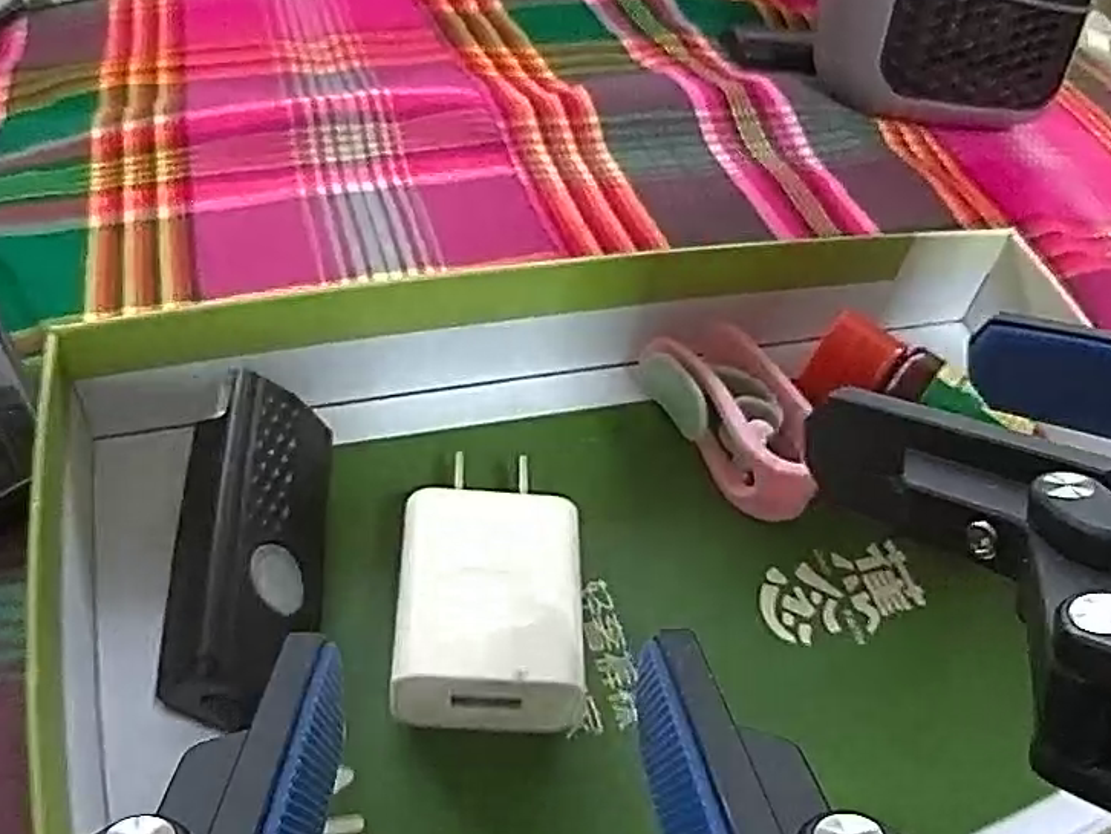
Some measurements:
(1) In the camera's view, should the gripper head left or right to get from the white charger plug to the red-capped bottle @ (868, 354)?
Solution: Right
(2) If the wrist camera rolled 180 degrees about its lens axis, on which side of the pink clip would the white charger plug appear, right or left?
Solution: Right
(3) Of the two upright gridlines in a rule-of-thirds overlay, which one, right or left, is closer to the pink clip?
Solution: Right
